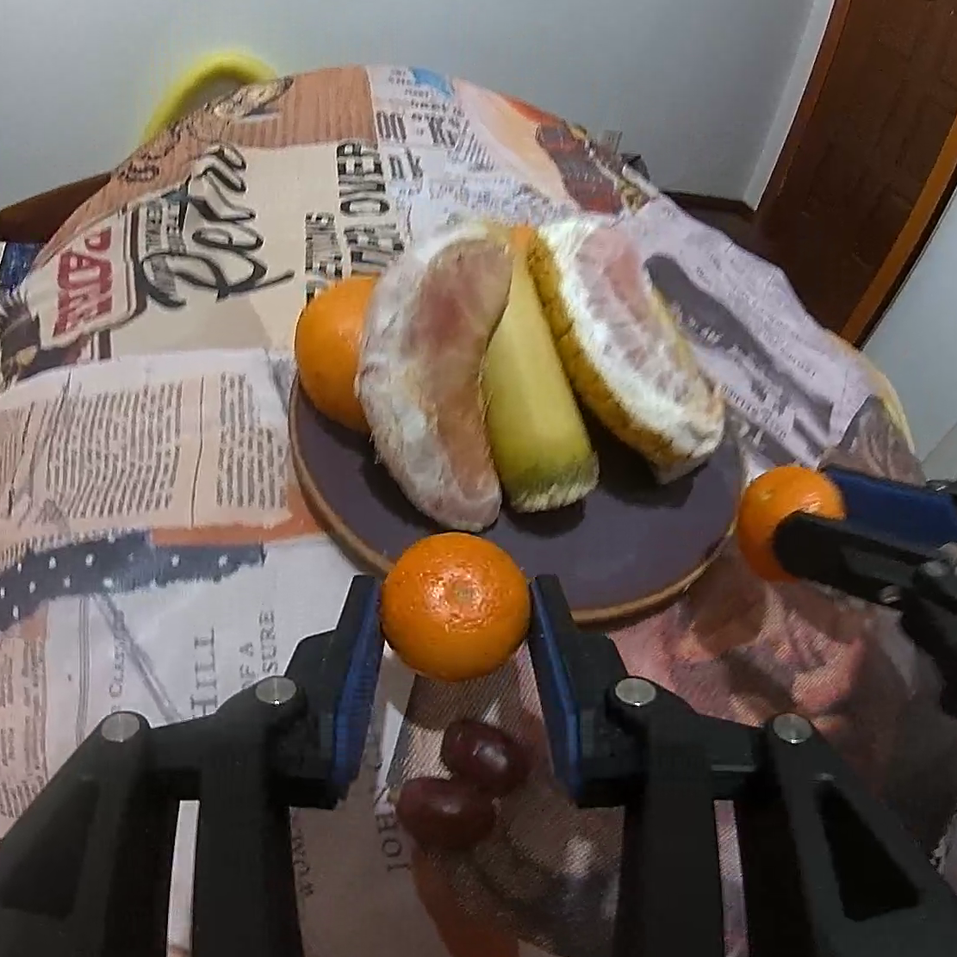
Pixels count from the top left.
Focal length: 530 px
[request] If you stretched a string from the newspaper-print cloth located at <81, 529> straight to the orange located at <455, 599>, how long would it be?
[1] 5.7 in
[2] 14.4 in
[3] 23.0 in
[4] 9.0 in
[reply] 1
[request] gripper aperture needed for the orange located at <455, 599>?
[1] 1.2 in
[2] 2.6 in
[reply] 1
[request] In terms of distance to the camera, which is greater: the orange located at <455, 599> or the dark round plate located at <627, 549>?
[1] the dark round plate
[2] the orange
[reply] 1
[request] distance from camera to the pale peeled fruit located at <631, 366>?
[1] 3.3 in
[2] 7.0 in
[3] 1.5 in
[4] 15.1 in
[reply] 2
